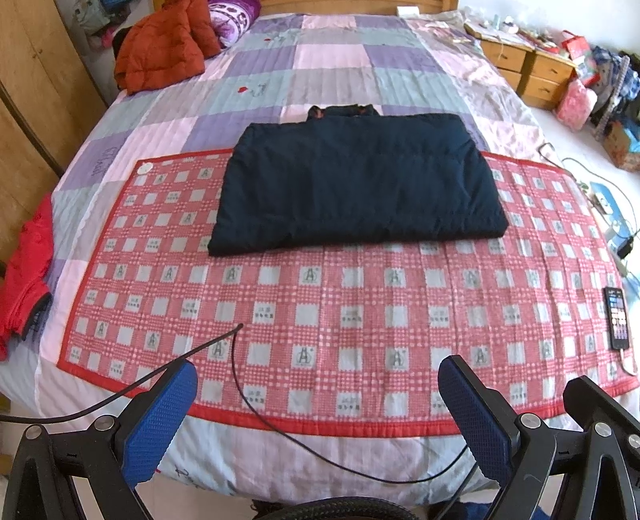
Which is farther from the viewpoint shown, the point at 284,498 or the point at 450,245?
the point at 450,245

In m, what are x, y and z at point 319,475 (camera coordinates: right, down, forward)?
(0.005, 0.336, 0.344)

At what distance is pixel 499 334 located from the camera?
1.316 feet

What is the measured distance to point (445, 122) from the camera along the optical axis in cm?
54.4

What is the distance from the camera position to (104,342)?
0.45 m

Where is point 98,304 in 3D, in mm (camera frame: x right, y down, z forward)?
(-523, 88, 494)

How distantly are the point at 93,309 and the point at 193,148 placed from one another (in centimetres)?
52.4

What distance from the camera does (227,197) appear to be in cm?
54.4

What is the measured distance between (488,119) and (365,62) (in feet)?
1.73

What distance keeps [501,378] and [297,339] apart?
0.37 m

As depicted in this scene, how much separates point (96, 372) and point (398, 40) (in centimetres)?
170.7

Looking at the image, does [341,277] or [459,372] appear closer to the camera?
[459,372]

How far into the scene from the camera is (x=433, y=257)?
1.571ft

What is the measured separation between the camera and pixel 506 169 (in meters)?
0.56

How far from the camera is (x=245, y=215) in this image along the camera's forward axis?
20.70 inches

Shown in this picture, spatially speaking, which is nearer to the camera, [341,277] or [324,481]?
[324,481]

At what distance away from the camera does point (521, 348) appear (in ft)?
1.25

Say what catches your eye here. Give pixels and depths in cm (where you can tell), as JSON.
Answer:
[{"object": "phone", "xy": [618, 318]}, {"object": "red garment", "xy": [24, 272]}, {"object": "orange jacket", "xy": [159, 44]}, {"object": "red checked mat", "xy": [320, 303], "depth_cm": 46.5}, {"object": "black cable", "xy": [235, 376]}, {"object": "dark navy padded jacket", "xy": [356, 184], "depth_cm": 50.6}]
